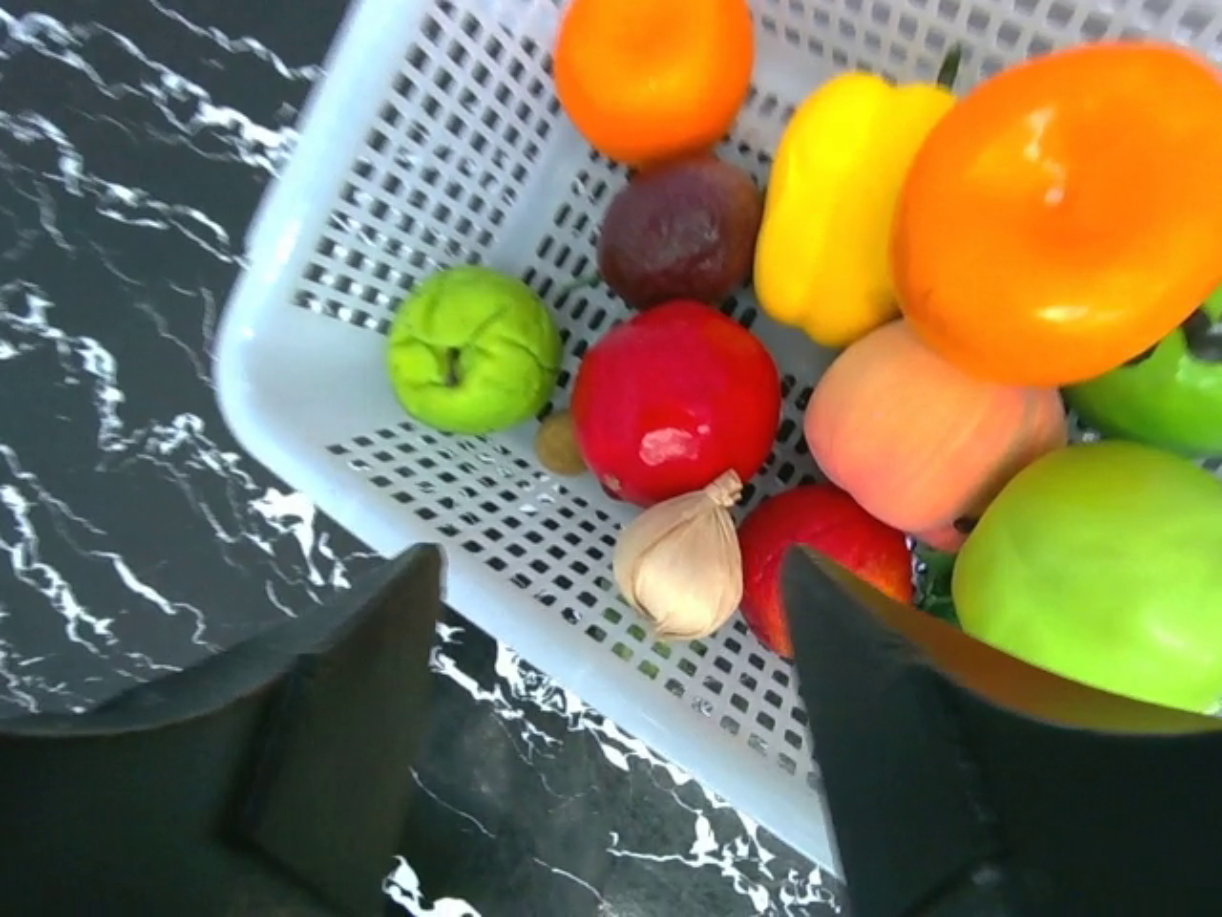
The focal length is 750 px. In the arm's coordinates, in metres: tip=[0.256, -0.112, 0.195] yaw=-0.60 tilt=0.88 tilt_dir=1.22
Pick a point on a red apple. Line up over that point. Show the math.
Red apple: pixel (676, 390)
Where the gripper would land: (698, 519)
Offset right in the picture ≈ -0.009 m
Offset up in the picture ≈ 0.041 m
Picture right, in the arm's axes = (cos(yaw), sin(yaw)) = (cos(-0.60), sin(-0.60)) = (0.825, -0.565)
Picture up, in the arm's axes = (-sin(yaw), cos(yaw)) = (0.565, 0.825)
Move = offset right × picture right + offset up × picture up = -0.009 × (0.825, -0.565) + 0.041 × (0.565, 0.825) = (0.016, 0.039) m
Goal = tip + move = (0.256, -0.112) + (0.016, 0.039) = (0.272, -0.073) m
Length of the move = √(0.016² + 0.039²) = 0.042 m
Already lined up (within 0.02 m)? 0.042 ≥ 0.02, so no
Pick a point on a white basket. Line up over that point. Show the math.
White basket: pixel (440, 157)
Where the gripper would land: (698, 519)
Offset right in the picture ≈ -0.100 m
Offset up in the picture ≈ 0.132 m
Picture right, in the arm's axes = (cos(yaw), sin(yaw)) = (cos(-0.60), sin(-0.60)) = (0.825, -0.565)
Picture up, in the arm's axes = (-sin(yaw), cos(yaw)) = (0.565, 0.825)
Move = offset right × picture right + offset up × picture up = -0.100 × (0.825, -0.565) + 0.132 × (0.565, 0.825) = (-0.008, 0.165) m
Goal = tip + move = (0.256, -0.112) + (-0.008, 0.165) = (0.248, 0.053) m
Length of the move = √((-0.008)² + 0.165²) = 0.165 m
Already lined up (within 0.02 m)? 0.165 ≥ 0.02, so no
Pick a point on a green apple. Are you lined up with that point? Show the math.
Green apple: pixel (472, 358)
Where the gripper would land: (698, 519)
Offset right in the picture ≈ -0.085 m
Offset up in the picture ≈ 0.056 m
Picture right, in the arm's axes = (cos(yaw), sin(yaw)) = (cos(-0.60), sin(-0.60)) = (0.825, -0.565)
Picture up, in the arm's axes = (-sin(yaw), cos(yaw)) = (0.565, 0.825)
Move = offset right × picture right + offset up × picture up = -0.085 × (0.825, -0.565) + 0.056 × (0.565, 0.825) = (-0.038, 0.094) m
Goal = tip + move = (0.256, -0.112) + (-0.038, 0.094) = (0.218, -0.018) m
Length of the move = √((-0.038)² + 0.094²) = 0.101 m
Lined up (within 0.02 m)? 0.101 ≥ 0.02, so no
